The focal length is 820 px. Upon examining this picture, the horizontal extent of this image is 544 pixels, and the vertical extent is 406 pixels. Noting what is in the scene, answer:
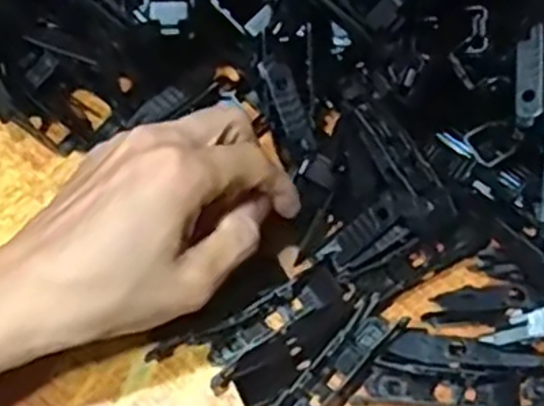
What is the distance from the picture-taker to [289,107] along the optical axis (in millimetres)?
360

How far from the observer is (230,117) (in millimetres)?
326

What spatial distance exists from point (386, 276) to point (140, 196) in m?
0.12

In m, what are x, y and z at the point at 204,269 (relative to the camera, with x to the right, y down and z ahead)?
(-0.025, 0.024, 0.300)

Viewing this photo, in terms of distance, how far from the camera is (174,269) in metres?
0.29

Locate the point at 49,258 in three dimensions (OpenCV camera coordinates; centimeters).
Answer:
(-7.7, 1.9, 28.4)

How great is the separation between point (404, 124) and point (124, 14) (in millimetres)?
129

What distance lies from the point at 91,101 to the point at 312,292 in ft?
0.47

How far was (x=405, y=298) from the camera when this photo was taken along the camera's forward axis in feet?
1.18

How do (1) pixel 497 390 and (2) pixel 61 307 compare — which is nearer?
(2) pixel 61 307

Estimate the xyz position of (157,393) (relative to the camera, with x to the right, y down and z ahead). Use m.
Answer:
(-0.048, 0.079, 0.341)

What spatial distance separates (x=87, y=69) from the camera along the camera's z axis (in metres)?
0.39

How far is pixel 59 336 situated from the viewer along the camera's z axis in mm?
283

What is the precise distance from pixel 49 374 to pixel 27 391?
0.01 m

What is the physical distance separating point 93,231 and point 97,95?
5.10 inches

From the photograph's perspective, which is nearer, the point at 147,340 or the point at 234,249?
the point at 234,249

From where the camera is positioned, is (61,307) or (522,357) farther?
(522,357)

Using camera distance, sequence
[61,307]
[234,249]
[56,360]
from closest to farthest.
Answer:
[61,307] < [234,249] < [56,360]

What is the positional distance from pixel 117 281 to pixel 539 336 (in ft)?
0.56

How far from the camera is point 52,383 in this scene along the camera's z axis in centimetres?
33.9

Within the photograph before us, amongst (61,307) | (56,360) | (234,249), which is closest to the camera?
(61,307)

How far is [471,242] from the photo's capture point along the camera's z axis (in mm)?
364

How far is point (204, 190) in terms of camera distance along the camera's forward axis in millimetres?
292
